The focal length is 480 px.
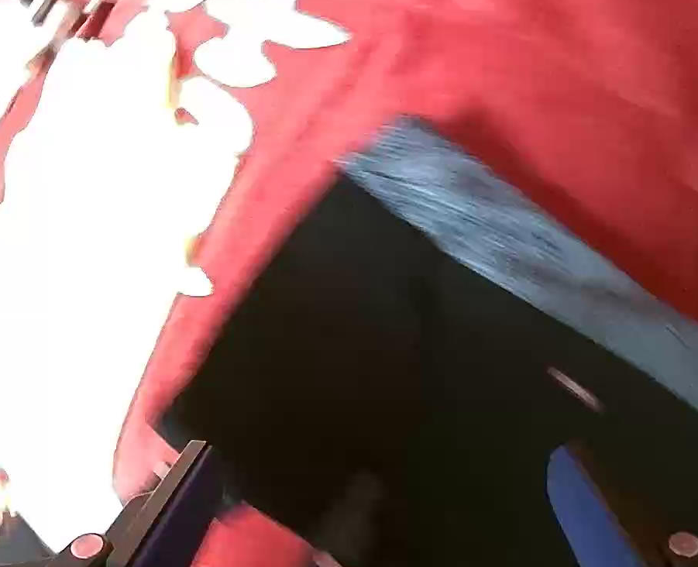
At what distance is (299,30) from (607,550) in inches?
13.08

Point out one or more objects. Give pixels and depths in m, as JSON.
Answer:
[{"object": "pants", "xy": [434, 382], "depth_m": 0.213}]

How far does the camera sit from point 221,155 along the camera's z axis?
1.011 ft

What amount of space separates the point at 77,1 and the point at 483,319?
2.098 feet

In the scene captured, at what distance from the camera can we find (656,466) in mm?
161

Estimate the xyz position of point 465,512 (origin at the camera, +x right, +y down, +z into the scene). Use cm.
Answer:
(5.4, 10.8, 20.3)

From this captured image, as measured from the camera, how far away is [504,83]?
0.730 ft

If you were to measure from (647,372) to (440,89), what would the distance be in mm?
176

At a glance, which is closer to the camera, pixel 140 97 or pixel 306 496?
pixel 306 496

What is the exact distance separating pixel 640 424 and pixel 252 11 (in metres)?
0.374

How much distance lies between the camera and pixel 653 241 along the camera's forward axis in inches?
7.35

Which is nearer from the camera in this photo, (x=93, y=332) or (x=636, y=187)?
(x=636, y=187)

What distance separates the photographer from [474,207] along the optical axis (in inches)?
8.17

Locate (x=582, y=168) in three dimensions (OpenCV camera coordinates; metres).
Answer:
(0.109, -0.056, 0.202)

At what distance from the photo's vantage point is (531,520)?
0.619 feet

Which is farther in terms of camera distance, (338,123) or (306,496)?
(338,123)

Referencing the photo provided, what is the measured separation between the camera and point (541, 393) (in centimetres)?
19.2

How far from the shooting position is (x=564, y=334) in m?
0.187
